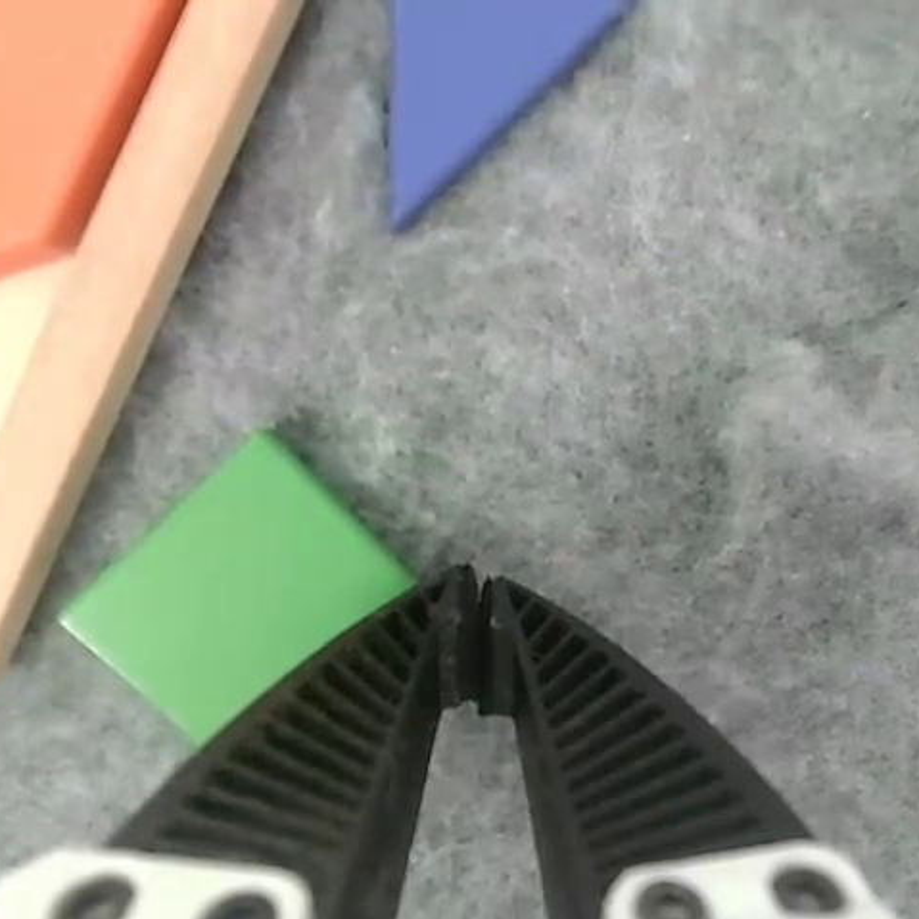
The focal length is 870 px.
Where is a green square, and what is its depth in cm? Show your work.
Position in the image: (231, 607)
Opposite edges: (137, 689), (340, 504)
Span in pixels = sqrt((340 - 137)**2 + (689 - 504)**2) = 275 px
Real span ~ 3.4 cm
Distance = focal length * real span / span in pixels = 870 * 3.4 / 275 = 10.8 cm
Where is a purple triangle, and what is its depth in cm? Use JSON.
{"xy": [480, 68], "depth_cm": 11.6}
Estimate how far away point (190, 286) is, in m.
0.120
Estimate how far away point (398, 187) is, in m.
0.116
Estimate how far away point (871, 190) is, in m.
0.130
